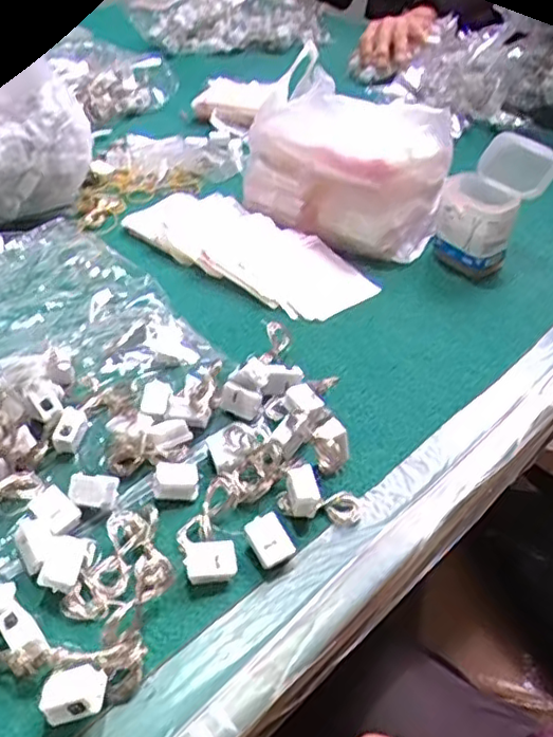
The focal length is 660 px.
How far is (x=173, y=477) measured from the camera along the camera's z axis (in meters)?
0.402

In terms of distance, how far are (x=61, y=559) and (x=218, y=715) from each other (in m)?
0.118

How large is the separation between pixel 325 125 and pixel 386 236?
0.375 feet

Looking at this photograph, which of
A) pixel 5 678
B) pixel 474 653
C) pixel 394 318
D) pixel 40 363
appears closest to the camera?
pixel 5 678

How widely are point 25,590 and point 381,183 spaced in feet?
1.421

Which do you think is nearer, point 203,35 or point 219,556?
point 219,556

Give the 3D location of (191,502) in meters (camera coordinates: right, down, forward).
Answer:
(-0.052, 0.083, 0.407)

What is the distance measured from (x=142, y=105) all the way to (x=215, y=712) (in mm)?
798

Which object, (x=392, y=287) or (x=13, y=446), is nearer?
(x=13, y=446)

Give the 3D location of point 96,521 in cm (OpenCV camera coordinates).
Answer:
(-10.8, 9.3, 39.6)

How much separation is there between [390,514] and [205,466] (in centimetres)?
12.1

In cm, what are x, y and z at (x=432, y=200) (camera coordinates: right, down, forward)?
(14.4, -15.5, 61.7)

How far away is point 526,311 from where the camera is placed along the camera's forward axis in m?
0.577

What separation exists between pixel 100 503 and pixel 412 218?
1.292ft

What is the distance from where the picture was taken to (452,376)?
0.503 m

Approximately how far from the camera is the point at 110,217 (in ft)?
2.224

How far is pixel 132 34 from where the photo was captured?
1098 millimetres

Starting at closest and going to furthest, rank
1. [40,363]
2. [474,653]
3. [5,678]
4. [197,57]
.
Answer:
[5,678] < [40,363] < [474,653] < [197,57]

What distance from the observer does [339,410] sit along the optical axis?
1.542ft

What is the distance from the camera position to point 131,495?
0.413 meters

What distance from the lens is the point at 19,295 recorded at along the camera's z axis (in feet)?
1.736

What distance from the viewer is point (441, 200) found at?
60.3cm
